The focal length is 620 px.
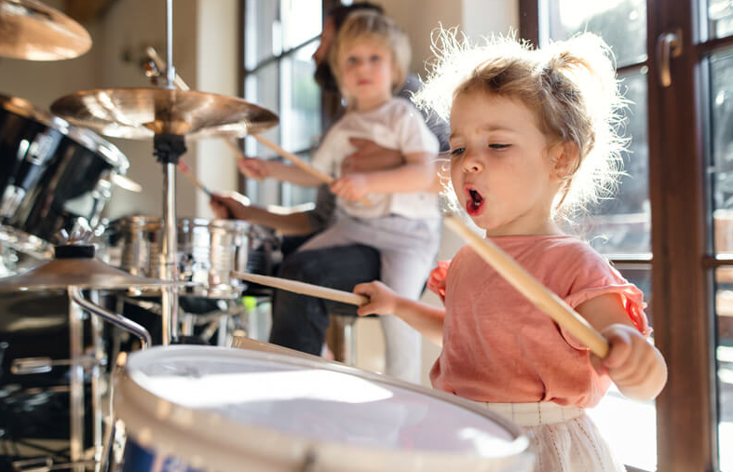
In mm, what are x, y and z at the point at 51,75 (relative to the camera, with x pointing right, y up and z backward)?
(-2486, 1265, -4870)

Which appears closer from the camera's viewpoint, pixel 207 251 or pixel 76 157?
pixel 207 251

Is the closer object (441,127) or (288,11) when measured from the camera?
(441,127)

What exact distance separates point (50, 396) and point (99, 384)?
1.15ft

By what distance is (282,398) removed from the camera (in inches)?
19.3

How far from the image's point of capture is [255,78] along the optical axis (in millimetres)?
3008

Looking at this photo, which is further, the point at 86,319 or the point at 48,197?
the point at 86,319

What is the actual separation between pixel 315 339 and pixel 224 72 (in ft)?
6.92

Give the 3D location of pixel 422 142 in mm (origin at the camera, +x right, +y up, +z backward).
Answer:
(132, 219, -1464)

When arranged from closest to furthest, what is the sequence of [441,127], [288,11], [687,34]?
[687,34]
[441,127]
[288,11]

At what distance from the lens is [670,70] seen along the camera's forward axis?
4.38 feet

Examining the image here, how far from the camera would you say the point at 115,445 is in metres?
0.96

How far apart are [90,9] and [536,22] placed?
4.13 m

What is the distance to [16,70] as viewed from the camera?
4.75 metres

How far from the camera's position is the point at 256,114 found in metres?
1.27

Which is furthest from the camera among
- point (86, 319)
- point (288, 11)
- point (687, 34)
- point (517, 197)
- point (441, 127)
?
point (288, 11)

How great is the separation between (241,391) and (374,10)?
131cm

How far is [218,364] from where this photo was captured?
0.59 m

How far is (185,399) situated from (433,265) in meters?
1.13

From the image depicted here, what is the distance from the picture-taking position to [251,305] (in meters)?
2.00

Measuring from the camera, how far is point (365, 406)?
1.68 ft

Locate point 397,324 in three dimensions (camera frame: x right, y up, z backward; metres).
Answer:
(0.07, -0.21, -1.50)

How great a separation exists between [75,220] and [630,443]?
5.10 feet
